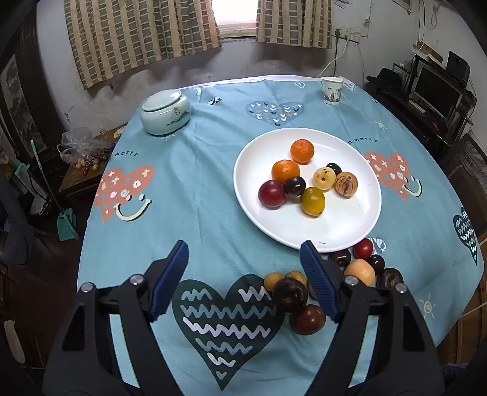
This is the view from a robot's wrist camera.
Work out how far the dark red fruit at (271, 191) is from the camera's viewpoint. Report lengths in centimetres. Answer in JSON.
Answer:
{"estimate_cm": 25.8}
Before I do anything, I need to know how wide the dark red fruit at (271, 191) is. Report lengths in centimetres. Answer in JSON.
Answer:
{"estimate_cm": 3.8}
